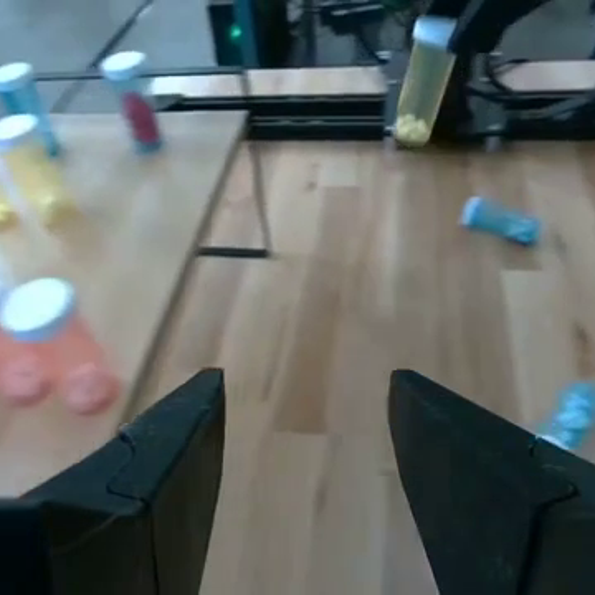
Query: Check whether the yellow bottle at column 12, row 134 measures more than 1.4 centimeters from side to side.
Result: yes
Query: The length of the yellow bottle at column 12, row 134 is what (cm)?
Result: I'd put the yellow bottle at column 12, row 134 at 6.3 centimeters.
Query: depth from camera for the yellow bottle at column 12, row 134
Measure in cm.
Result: The depth is 29.0 centimeters.
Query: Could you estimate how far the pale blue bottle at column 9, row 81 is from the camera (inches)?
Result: Looks like 13.5 inches.
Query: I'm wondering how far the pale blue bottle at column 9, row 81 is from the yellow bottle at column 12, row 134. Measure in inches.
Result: About 3.0 inches apart.
